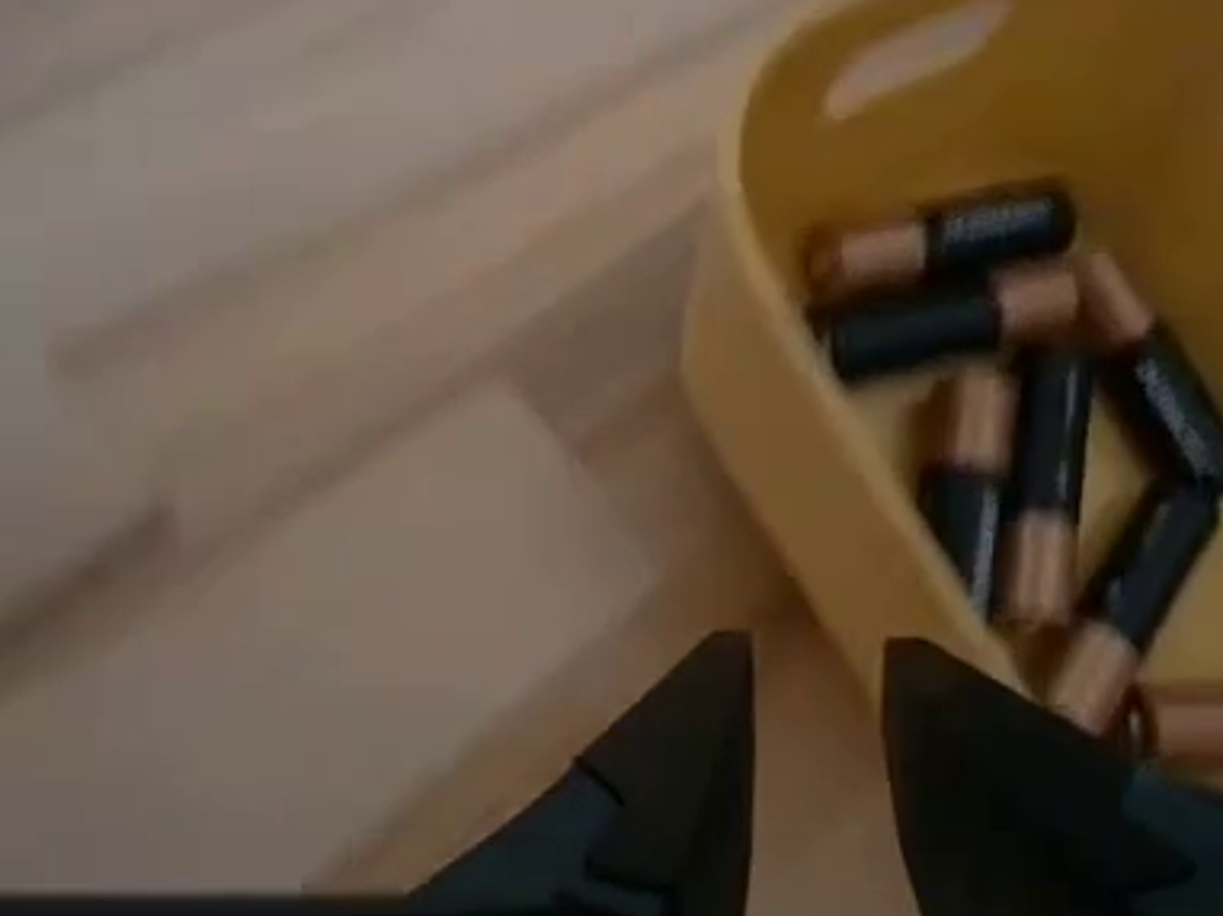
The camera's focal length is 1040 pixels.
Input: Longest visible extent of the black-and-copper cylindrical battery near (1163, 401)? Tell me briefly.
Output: Probably 4.7cm.
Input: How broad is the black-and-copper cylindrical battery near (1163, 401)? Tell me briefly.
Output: Maybe 1.5cm.
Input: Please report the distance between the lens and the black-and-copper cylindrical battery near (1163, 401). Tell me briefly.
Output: About 18.2cm.
